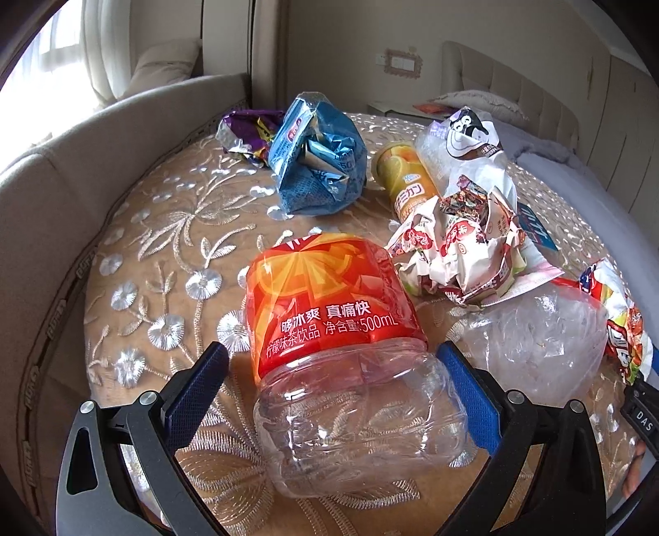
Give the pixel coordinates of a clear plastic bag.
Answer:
(536, 342)

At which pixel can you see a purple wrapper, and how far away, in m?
(243, 132), 0.246 m

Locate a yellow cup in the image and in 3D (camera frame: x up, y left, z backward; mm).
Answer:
[408, 182], at (72, -59, -178)

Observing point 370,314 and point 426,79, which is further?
point 426,79

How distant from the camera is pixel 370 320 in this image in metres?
0.084

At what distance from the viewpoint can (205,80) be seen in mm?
462

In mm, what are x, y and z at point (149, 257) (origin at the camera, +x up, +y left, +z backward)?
(14, 136, -156)

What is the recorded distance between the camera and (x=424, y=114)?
129.9cm

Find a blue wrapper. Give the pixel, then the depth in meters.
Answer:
(317, 165), 0.167 meters

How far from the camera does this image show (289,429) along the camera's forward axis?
0.069 m

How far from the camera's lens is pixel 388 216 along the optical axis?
0.206 meters

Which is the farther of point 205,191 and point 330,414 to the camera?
point 205,191

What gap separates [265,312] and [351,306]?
0.033m

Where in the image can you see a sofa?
(62, 186)

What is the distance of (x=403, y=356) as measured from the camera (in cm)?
7.9

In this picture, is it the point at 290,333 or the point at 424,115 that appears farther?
the point at 424,115

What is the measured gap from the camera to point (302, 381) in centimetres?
7.2

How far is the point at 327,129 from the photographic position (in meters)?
0.159

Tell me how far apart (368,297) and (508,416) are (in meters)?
0.065

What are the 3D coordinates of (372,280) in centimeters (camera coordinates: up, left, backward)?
(-0.1, -1.7, -9.8)

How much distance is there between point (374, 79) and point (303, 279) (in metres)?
1.822

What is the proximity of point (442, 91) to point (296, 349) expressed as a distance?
77.48 inches

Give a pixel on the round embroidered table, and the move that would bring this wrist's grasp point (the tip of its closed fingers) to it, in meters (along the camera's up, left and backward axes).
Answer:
[165, 248], offset (0.057, 0.126, -0.034)
